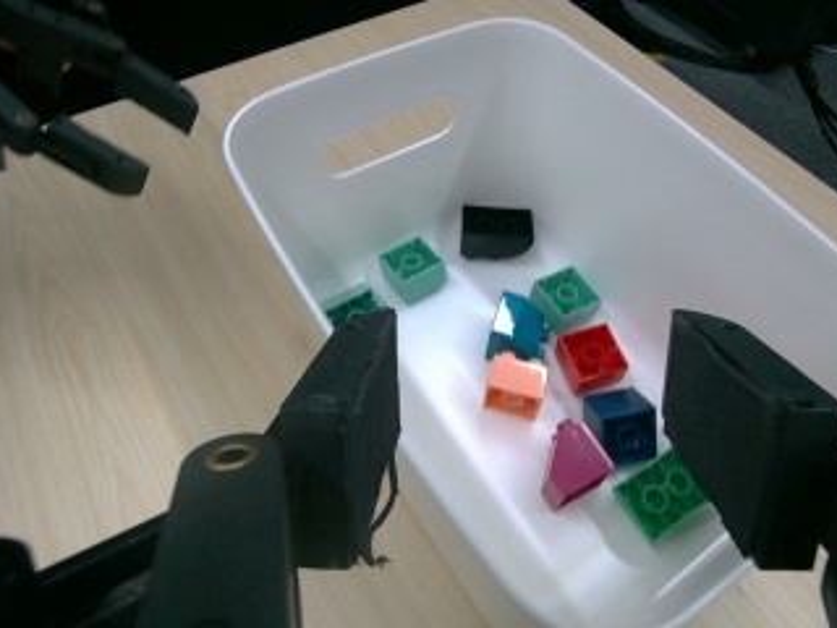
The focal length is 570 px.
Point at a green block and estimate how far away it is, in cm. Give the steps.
Position in the image: (657, 495)
Edge pixels: (642, 469), (679, 522)
Span in the image = √((679 - 642)² + (522 - 469)²) = 65 px
Real span ≈ 3.1 cm
Depth = focal length × real span / span in the image = 570 × 3.1 / 65 = 27.2 cm
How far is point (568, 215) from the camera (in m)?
0.358
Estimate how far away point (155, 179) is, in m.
0.420
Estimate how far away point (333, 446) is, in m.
0.067
